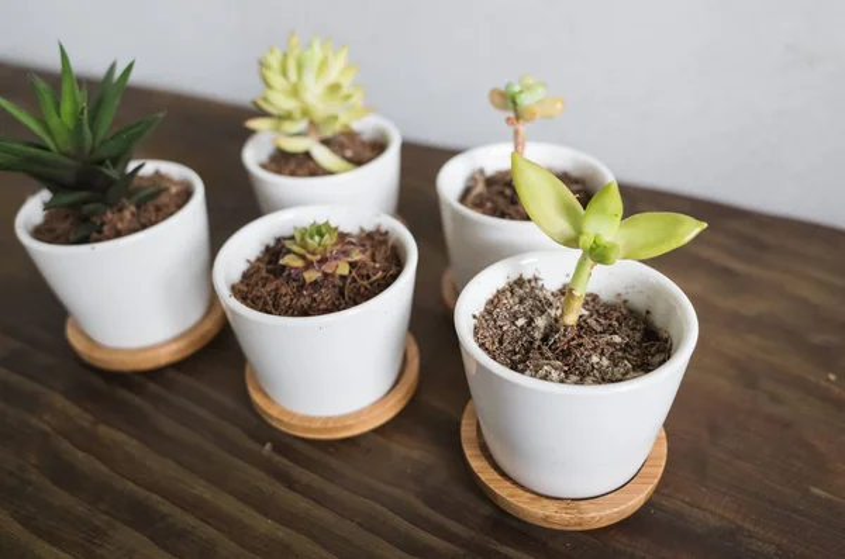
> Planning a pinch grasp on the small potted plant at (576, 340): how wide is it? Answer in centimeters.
That'd be about 7.8cm.
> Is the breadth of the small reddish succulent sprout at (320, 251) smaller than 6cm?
Yep
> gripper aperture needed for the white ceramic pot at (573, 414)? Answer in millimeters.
Around 79mm across.
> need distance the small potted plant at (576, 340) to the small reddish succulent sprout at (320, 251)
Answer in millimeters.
I get 102mm.
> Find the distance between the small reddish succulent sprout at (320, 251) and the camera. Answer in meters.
Maybe 0.423m.
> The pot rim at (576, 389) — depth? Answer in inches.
Approximately 13.8in.
